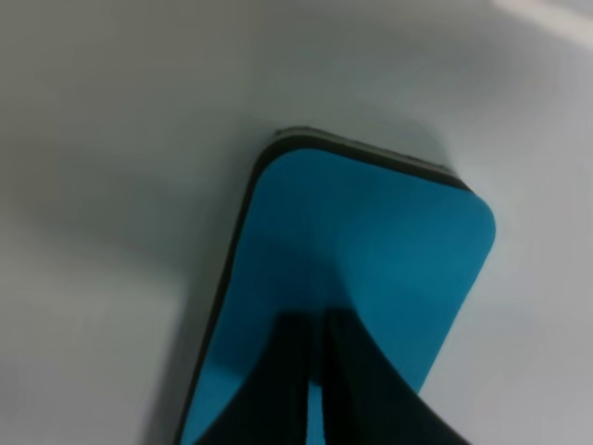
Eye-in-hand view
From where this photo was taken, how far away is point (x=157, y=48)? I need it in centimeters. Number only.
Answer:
10.1
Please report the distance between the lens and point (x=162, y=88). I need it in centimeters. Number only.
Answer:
10.2
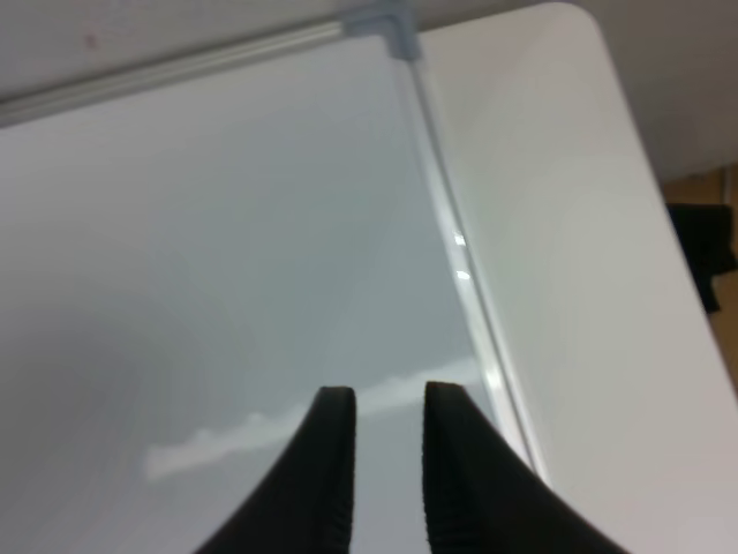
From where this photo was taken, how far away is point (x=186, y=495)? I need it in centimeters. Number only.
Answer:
38.8
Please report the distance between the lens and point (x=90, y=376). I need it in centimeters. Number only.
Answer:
41.2
